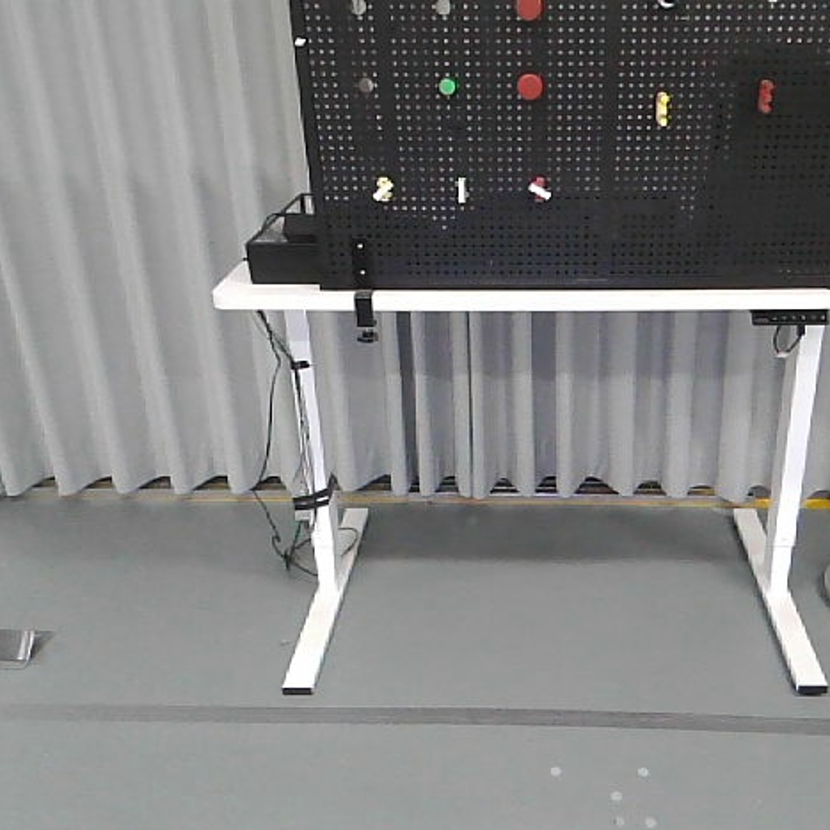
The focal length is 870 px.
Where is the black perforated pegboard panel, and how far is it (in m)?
(475, 144), 1.373 m
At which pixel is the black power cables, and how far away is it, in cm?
(308, 486), 190.9 cm
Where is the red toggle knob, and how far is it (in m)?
(766, 87), 1.348 m
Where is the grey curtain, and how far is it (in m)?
(123, 155), 2.098 m
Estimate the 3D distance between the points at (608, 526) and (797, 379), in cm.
76.6
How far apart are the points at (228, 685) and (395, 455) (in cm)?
78.3
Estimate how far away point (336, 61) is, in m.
1.346
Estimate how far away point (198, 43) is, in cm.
206.3
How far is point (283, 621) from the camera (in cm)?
207.3
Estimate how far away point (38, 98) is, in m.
2.051
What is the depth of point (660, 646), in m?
1.958
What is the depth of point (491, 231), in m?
1.441
